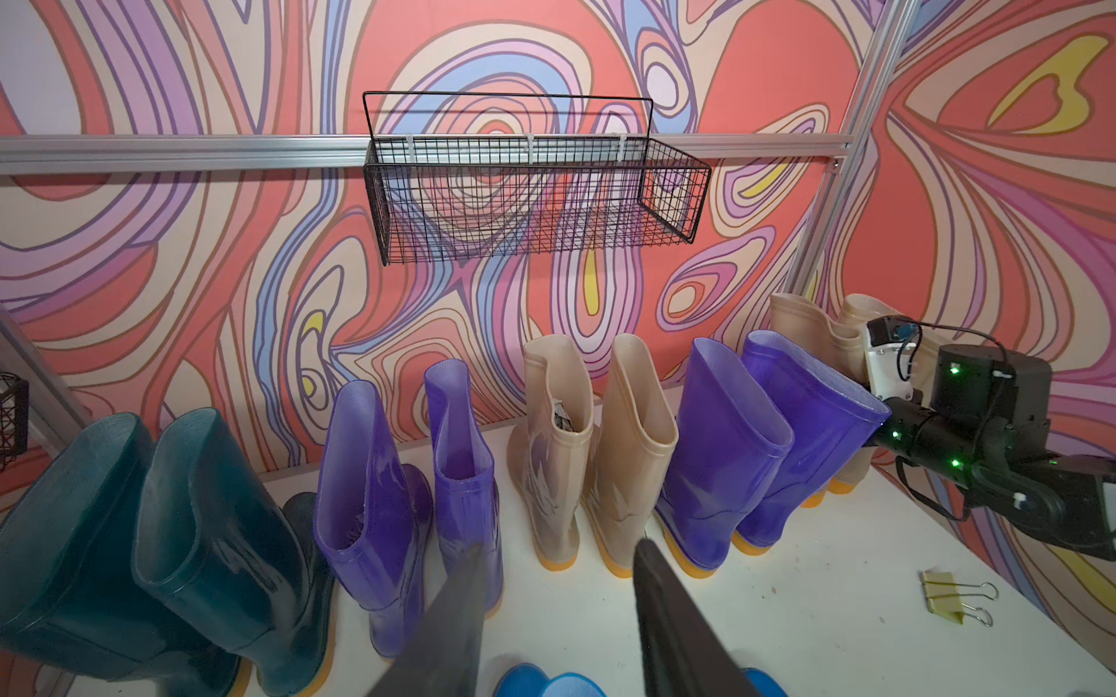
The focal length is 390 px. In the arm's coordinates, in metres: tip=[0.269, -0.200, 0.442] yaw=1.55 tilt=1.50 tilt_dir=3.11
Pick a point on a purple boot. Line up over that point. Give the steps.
Purple boot: at (467, 497)
Going straight down, the gripper lands: below the picture
Offset right in the picture ≈ -0.063 m
Offset up in the picture ≈ 0.156 m
Picture right, in the arm's axes = (cos(yaw), sin(yaw)) = (cos(1.55), sin(1.55)) = (0.021, 1.000)
Picture up, in the arm's axes = (-sin(yaw), cos(yaw)) = (-1.000, 0.021)
Move = offset right · picture right + offset up · picture up = -0.063 · (0.021, 1.000) + 0.156 · (-1.000, 0.021) = (-0.157, -0.060) m
Goal = tip + move = (0.269, -0.200) + (-0.157, -0.060) = (0.112, -0.260) m
Distance to move = √((-0.157)² + (-0.060)²) = 0.168 m
Already lined up (within 0.02 m)? 0.168 ≥ 0.02, so no
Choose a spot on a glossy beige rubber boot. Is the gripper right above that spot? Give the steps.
Glossy beige rubber boot: at (637, 434)
Going straight down, the gripper lands: below the picture
Offset right in the picture ≈ 0.085 m
Offset up in the picture ≈ 0.220 m
Picture right, in the arm's axes = (cos(yaw), sin(yaw)) = (cos(1.55), sin(1.55)) = (0.021, 1.000)
Picture up, in the arm's axes = (-sin(yaw), cos(yaw)) = (-1.000, 0.021)
Move = offset right · picture right + offset up · picture up = 0.085 · (0.021, 1.000) + 0.220 · (-1.000, 0.021) = (-0.218, 0.090) m
Goal = tip + move = (0.269, -0.200) + (-0.218, 0.090) = (0.051, -0.110) m
Distance to move = √((-0.218)² + 0.090²) = 0.236 m
Lined up (within 0.02 m)? 0.236 ≥ 0.02, so no
